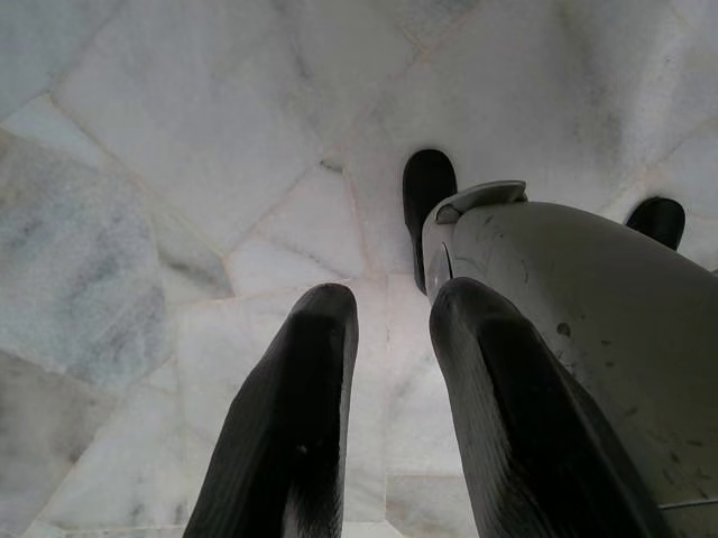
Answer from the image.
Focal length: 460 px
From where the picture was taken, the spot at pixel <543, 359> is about 68 mm away.
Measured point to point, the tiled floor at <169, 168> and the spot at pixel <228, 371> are 306 mm apart.
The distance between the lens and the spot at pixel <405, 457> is 698 mm.
